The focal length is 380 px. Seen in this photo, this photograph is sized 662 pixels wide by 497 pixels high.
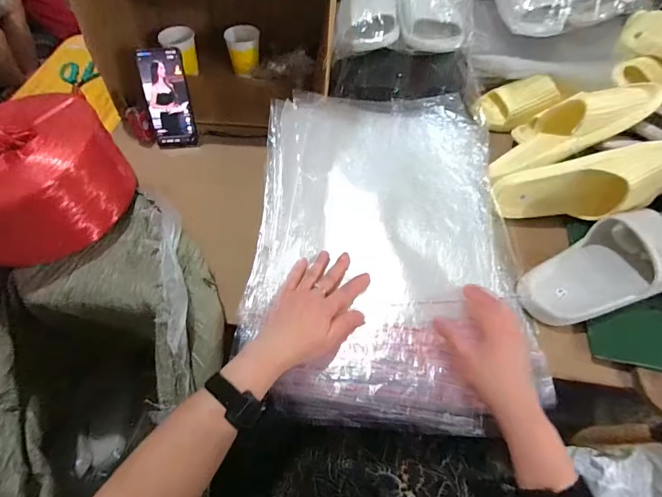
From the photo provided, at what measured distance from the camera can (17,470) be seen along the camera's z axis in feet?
1.65

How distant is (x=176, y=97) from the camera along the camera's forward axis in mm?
636

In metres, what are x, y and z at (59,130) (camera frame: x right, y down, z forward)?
(-0.390, -0.169, 0.515)

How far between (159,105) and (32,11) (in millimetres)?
2133

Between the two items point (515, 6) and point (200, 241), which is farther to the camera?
point (515, 6)

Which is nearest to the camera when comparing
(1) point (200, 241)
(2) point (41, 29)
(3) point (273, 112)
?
(3) point (273, 112)

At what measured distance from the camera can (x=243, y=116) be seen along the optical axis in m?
0.74

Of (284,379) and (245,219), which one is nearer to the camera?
(284,379)

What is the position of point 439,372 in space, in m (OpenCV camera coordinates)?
(0.128, 0.148, 0.466)

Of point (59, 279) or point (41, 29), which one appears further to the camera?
point (41, 29)

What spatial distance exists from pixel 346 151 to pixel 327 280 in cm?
22.9

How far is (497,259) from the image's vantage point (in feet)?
1.81

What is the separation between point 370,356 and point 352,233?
0.584 feet

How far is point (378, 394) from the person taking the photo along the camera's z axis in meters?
0.46

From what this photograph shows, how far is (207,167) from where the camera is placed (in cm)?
71.9

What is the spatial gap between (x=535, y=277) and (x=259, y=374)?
1.275 feet

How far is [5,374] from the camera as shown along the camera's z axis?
54.0cm

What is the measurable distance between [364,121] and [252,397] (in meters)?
0.47

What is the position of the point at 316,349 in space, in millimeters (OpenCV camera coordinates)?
(-18, 119, 449)

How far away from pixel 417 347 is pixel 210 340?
25.8cm

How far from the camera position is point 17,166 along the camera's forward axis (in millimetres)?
488

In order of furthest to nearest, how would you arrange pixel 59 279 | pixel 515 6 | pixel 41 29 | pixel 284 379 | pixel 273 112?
pixel 41 29
pixel 515 6
pixel 273 112
pixel 59 279
pixel 284 379

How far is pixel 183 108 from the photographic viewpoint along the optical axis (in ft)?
2.13
